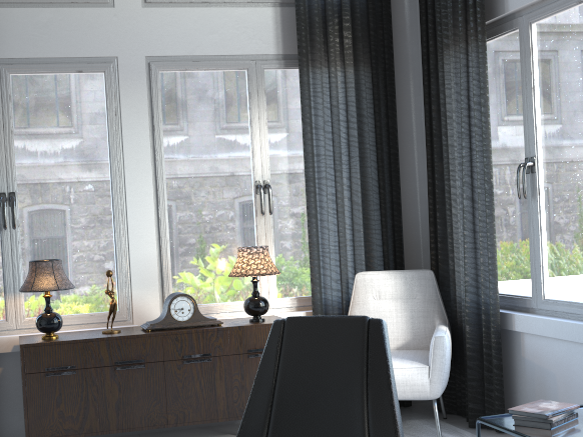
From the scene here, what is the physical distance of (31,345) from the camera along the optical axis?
4.19 metres

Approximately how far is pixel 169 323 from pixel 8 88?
60.1 inches

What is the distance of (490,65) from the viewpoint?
4775 millimetres

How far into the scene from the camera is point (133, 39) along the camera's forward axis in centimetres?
486

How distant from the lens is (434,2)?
197 inches

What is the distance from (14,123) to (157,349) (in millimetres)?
1459

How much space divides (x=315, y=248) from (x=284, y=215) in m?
0.28

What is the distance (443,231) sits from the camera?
5001mm

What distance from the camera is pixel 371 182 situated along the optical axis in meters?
5.11

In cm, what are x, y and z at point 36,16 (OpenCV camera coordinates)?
(-137, -109, 470)

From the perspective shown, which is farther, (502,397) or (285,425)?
(502,397)

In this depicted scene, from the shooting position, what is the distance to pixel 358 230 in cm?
511

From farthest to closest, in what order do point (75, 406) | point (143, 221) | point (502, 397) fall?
point (143, 221) > point (502, 397) > point (75, 406)

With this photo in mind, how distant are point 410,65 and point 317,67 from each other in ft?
2.15

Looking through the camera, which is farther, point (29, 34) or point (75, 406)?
point (29, 34)

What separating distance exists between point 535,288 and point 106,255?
7.33ft

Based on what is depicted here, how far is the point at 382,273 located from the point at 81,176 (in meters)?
1.74

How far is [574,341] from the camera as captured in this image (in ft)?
13.3

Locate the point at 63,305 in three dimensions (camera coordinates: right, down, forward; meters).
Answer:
(-1.24, 0.47, 4.74)

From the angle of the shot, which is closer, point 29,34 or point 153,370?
point 153,370

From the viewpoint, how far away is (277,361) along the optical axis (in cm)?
285

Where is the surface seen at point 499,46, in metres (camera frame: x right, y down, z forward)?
(1.05, -0.88, 4.69)

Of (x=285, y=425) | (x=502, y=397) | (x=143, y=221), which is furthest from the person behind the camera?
(x=143, y=221)
